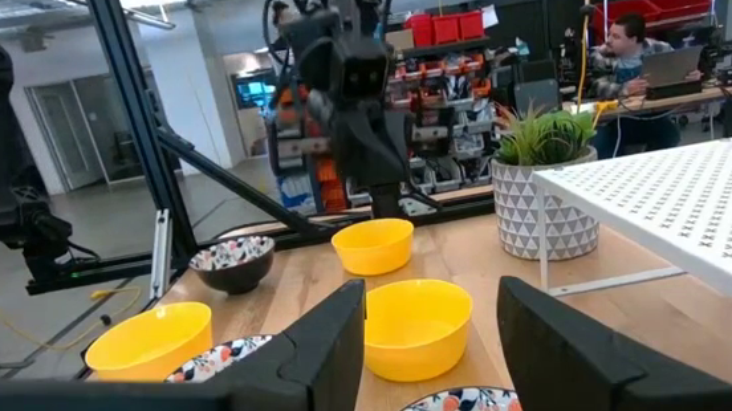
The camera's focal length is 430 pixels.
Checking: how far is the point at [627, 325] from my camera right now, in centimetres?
37.9
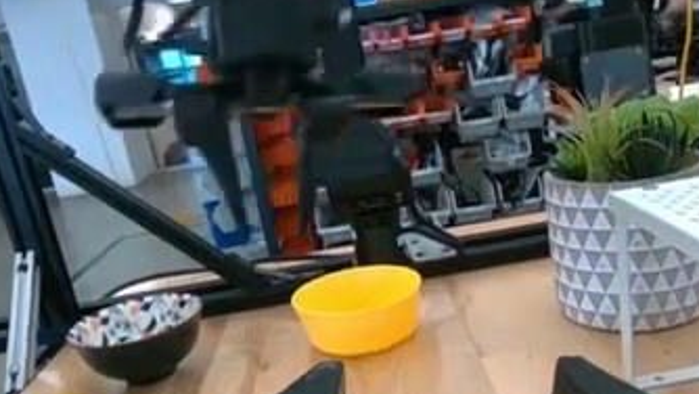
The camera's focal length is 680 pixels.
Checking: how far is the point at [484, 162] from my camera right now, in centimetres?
235.3
